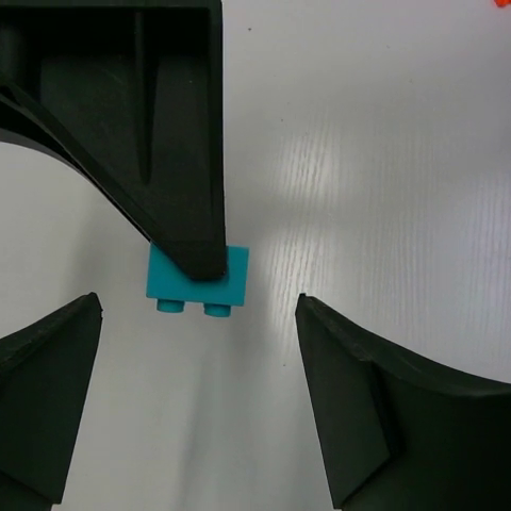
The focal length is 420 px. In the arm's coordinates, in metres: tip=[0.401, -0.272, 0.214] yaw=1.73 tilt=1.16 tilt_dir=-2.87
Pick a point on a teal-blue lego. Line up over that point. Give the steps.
Teal-blue lego: at (170, 286)
Spot straight below the gripper: (196, 307)
Gap right in the picture ≈ -0.001 m
Gap up in the picture ≈ 0.003 m
Picture right, in the arm's axes = (cos(yaw), sin(yaw)) = (cos(1.73), sin(1.73)) = (-0.159, 0.987)
Picture up, in the arm's axes = (-sin(yaw), cos(yaw)) = (-0.987, -0.159)
Move = gap right * picture right + gap up * picture up = -0.001 * (-0.159, 0.987) + 0.003 * (-0.987, -0.159) = (-0.003, -0.001) m
New position = tip + move = (0.401, -0.272) + (-0.003, -0.001) = (0.398, -0.273) m
Distance to move = sqrt((-0.003)^2 + (-0.001)^2) = 0.003 m
Lined up to begin with (within 0.02 m)? 0.003 < 0.02, so yes
